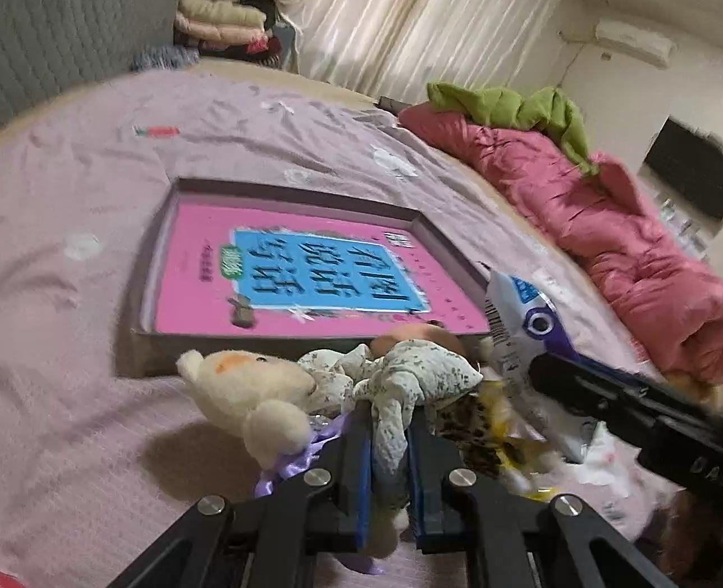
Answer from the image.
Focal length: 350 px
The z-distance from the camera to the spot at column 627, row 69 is 184.5cm.
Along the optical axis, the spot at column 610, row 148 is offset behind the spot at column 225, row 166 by 169.9cm.
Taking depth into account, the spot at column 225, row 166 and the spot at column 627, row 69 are 337.9cm apart.
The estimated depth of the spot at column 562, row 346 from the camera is 13.8cm.
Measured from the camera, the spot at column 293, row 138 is 55.8cm away.
